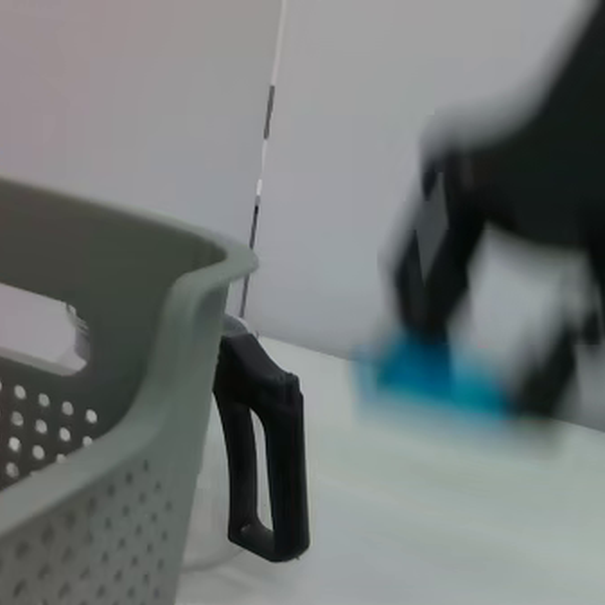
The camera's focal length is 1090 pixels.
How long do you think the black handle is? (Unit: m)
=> 0.108 m
